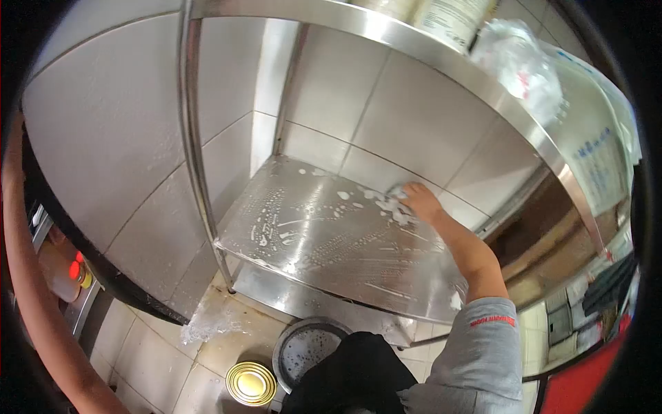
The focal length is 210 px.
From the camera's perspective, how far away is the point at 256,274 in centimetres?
69.8

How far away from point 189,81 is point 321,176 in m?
0.473

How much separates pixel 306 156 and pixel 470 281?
0.523m

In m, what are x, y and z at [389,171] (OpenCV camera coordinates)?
(0.187, -0.115, 0.570)

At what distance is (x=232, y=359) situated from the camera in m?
0.547

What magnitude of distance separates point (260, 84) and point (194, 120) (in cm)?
37.0

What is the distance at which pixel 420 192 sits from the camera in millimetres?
534

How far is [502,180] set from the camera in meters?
0.448

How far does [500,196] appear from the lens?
0.481m

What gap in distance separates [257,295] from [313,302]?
0.663 feet

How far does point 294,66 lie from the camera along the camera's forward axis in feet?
1.292

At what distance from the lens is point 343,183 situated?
0.607 metres

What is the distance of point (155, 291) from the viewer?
36.4 centimetres

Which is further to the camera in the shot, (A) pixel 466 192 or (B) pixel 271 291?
(B) pixel 271 291

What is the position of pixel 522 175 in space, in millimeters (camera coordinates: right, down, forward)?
(576, -106, 401)

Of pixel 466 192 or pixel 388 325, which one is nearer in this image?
pixel 466 192

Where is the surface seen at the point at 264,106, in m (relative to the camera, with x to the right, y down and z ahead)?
(-0.157, -0.282, 0.502)

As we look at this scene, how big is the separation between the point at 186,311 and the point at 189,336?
11.1 cm

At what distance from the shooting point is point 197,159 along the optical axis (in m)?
0.228

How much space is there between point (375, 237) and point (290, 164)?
306 millimetres
